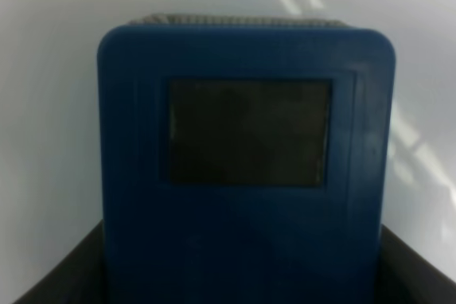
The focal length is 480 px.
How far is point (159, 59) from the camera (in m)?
0.089
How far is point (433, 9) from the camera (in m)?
0.122
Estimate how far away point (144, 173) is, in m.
0.093
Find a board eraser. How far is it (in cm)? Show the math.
Location: (246, 174)
Opposite edges: (103, 173), (383, 173)
Size in pixels = 383 − 103 = 280 px
True size ≈ 5.4 cm
Depth = focal length × true size / size in pixels = 480 × 5.4 / 280 = 9.3 cm
